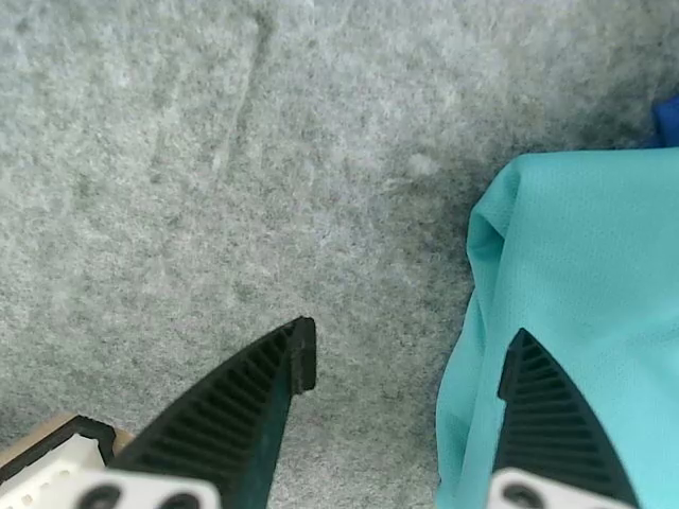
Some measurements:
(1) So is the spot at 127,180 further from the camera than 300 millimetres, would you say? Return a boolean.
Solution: False
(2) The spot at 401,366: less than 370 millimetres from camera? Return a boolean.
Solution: True
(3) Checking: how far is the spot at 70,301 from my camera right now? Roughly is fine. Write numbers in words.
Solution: One hundred eighty millimetres
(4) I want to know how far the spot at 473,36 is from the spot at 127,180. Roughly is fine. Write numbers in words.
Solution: One hundred twenty-three millimetres
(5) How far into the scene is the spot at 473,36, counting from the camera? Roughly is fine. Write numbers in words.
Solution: One hundred fifty millimetres
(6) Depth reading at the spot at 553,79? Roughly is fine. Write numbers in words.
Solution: One hundred fifty-five millimetres
